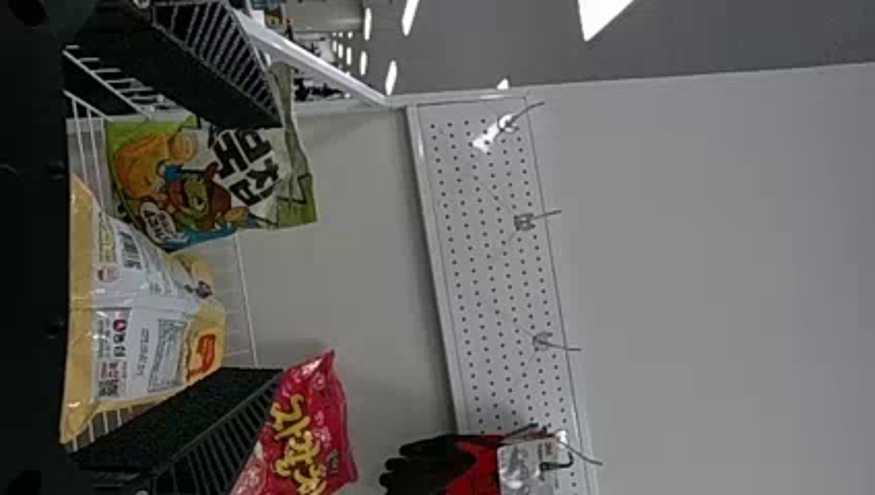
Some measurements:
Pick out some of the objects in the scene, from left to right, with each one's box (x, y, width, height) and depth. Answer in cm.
- yellow snack bag: [60, 177, 165, 266], 35.3 cm
- white wire rack: [66, 91, 192, 361], 52.5 cm
- green snack bag: [105, 64, 211, 188], 43.8 cm
- red snack bag: [231, 351, 126, 144], 53.8 cm
- red black glove: [380, 435, 121, 60], 55.5 cm
- white pegboard: [409, 99, 179, 353], 65.1 cm
- metal pegboard hook: [471, 101, 74, 54], 66.2 cm
- metal pegboard hook: [514, 210, 47, 21], 66.5 cm
- metal pegboard hook: [532, 332, 50, 21], 66.0 cm

